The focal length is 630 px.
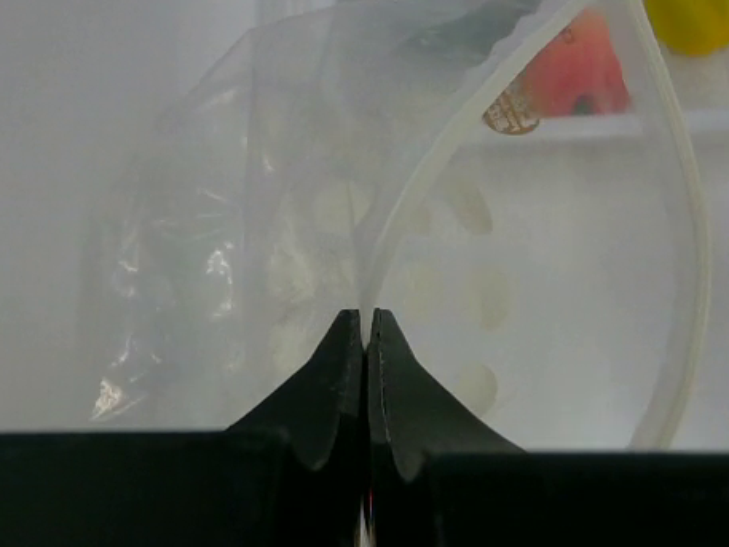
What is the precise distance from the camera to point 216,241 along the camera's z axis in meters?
0.41

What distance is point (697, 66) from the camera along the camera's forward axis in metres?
0.46

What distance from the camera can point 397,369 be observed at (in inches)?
4.13

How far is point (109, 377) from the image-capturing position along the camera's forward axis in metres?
0.40

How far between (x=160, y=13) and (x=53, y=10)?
0.09m

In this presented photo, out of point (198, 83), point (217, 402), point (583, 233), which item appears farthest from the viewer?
point (198, 83)

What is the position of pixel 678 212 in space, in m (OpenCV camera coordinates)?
(0.216, -0.042, 0.425)

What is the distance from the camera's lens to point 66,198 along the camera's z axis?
433 mm

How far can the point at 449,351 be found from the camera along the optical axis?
39.2cm

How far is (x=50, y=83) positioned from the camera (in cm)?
46.0

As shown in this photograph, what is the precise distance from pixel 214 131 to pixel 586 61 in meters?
0.27

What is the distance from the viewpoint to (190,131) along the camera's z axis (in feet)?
1.44

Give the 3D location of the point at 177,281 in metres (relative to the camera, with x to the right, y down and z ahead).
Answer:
(-0.122, 0.005, 0.406)

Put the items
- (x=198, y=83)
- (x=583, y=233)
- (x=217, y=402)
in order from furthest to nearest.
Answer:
(x=198, y=83), (x=583, y=233), (x=217, y=402)

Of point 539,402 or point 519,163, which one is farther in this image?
point 519,163

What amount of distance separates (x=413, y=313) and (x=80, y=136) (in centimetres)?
27.4

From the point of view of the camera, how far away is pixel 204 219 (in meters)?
0.41

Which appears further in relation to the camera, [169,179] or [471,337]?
[169,179]

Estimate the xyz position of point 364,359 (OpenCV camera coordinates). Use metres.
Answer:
(0.000, 0.015, 0.112)

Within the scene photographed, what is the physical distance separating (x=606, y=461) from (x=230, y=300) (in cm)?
37.5

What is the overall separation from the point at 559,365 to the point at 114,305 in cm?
29.0

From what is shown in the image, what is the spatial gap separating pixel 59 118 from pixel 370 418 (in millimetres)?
447

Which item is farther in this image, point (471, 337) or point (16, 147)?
point (16, 147)
